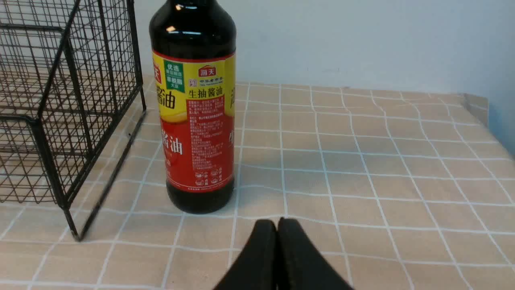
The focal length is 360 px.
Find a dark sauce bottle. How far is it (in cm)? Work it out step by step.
Location: (195, 108)
Opposite edges: (158, 107), (234, 107)
Apparent size = 234 - 158 = 76 px
Physical size: about 6.3 cm
Depth = focal length * physical size / apparent size = 360 * 6.3 / 76 = 29.8 cm
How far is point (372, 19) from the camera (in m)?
0.56
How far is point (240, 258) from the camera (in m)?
0.09
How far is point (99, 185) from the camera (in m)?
0.40
